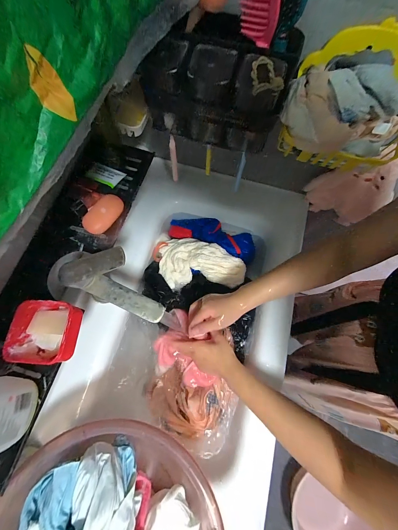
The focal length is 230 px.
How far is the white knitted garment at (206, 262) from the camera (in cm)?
57.9
